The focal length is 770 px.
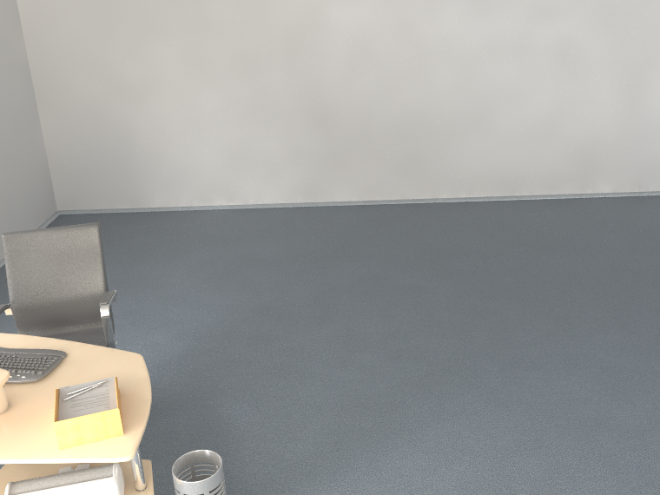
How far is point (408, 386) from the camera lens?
4.36 metres

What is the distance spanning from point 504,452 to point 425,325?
1.32 meters

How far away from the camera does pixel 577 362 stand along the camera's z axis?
14.7 feet

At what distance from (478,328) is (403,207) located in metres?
2.30

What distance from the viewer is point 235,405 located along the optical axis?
429cm

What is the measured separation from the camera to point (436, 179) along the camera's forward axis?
7.04 m

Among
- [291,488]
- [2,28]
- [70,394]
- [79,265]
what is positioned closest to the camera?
[70,394]

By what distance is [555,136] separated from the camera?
22.3 ft

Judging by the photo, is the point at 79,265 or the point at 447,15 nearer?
the point at 79,265

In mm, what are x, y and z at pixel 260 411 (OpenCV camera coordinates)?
(-374, 886, 4232)

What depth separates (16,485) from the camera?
3.12 m

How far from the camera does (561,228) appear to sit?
20.8 ft

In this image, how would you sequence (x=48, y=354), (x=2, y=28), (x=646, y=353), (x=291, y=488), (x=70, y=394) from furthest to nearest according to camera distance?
(x=2, y=28), (x=646, y=353), (x=291, y=488), (x=48, y=354), (x=70, y=394)

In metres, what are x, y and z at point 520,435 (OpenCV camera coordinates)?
(0.96, 0.94, 3.90)

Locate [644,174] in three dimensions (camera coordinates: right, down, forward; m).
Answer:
(2.85, -0.66, 6.89)

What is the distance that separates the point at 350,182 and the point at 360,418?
11.0 ft

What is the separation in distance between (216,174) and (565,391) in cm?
404

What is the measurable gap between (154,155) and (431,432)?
166 inches

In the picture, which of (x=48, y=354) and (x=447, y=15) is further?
(x=447, y=15)

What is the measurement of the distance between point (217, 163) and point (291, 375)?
10.2 feet

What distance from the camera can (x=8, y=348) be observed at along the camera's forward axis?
138 inches

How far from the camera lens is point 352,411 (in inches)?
165

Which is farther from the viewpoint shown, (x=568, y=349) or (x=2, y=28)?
(x=2, y=28)
